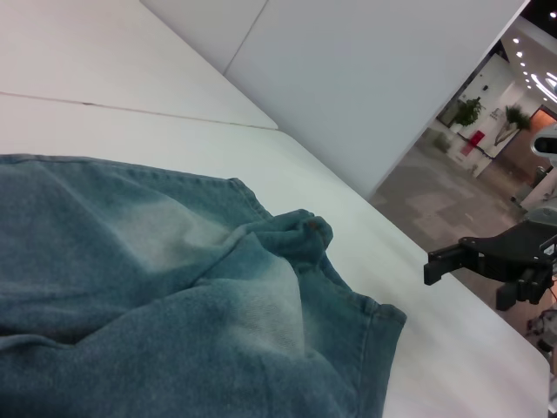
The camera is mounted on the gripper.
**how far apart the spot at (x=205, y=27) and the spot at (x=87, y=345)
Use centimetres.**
approximately 90 centimeters

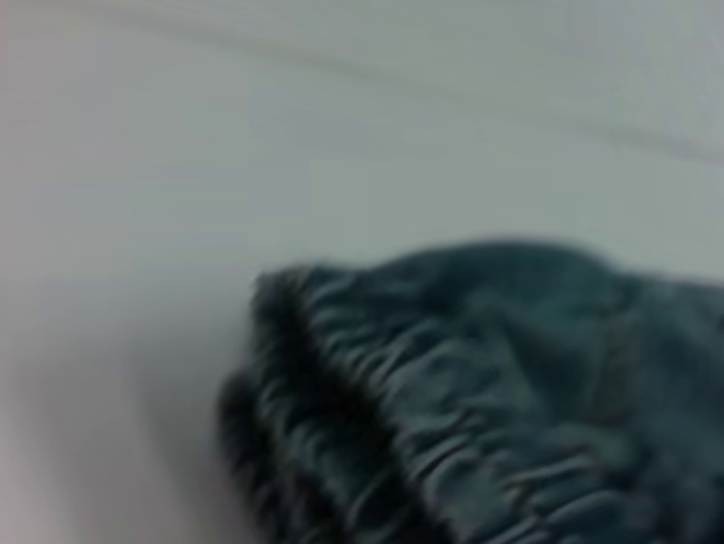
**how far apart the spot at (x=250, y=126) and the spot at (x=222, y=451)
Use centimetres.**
approximately 13 centimeters

